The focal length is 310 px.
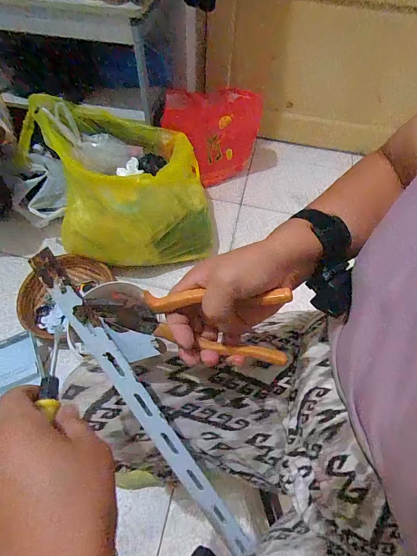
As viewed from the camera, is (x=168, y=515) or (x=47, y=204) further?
(x=47, y=204)

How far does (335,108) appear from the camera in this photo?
1.188 metres

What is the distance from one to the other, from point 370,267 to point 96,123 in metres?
0.937

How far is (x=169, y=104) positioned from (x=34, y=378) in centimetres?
83.8

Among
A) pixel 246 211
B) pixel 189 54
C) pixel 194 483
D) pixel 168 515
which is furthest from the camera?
pixel 246 211

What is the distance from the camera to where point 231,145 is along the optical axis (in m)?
1.100

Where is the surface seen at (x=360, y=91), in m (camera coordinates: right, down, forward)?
(0.550, -0.678, 1.133)

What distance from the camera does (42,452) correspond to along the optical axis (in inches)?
6.62

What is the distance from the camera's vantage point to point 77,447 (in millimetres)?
177

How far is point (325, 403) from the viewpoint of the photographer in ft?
1.038

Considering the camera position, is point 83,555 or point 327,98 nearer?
point 83,555

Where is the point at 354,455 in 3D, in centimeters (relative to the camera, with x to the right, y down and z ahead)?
(13.2, 16.0, 28.6)

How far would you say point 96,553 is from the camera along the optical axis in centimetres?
14.6

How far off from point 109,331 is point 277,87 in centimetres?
109.7

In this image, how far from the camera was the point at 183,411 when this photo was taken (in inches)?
13.72

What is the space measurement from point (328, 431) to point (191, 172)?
2.742 ft

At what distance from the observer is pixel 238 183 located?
120.6cm

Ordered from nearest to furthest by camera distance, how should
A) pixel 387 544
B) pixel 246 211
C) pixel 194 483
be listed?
1. pixel 387 544
2. pixel 194 483
3. pixel 246 211

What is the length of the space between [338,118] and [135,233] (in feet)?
3.139

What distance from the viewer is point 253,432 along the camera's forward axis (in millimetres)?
362

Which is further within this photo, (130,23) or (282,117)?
(282,117)

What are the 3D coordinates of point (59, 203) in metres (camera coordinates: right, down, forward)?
(-0.447, -0.224, 0.933)

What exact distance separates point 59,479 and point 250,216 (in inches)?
40.28
